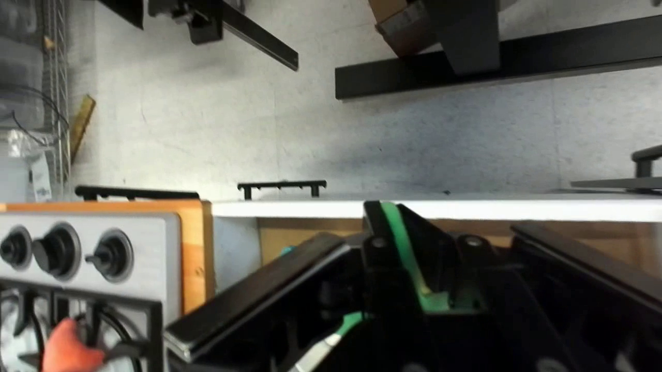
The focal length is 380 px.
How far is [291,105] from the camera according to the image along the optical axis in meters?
0.993

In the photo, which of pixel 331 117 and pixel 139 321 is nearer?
pixel 139 321

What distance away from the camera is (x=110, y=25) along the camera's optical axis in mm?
1290

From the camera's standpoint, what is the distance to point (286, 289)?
0.101 m

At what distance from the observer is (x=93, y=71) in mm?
1317

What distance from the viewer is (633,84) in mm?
718

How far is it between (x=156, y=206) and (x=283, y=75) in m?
0.719

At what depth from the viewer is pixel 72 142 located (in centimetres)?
132.5

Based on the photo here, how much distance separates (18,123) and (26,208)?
3.129 feet

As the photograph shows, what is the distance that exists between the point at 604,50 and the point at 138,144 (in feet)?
4.093

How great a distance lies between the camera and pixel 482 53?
0.670 metres

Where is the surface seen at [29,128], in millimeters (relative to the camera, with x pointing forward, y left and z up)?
(1193, 943, 181)

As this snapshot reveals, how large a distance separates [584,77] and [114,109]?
133.0cm

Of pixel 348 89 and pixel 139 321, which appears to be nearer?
pixel 139 321

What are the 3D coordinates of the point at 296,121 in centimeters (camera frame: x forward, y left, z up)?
(98.9, 8.8, 17.1)

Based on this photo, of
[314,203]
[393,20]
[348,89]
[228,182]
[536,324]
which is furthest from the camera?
[228,182]

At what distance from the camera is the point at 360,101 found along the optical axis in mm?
920

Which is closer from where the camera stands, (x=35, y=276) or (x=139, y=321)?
(x=139, y=321)

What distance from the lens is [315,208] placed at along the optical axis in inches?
12.03

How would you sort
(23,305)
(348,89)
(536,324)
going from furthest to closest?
(348,89)
(23,305)
(536,324)

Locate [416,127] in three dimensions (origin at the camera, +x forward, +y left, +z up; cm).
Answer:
(87.3, -19.7, 13.7)

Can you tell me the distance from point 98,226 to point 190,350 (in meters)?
0.344

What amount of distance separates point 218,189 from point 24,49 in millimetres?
798
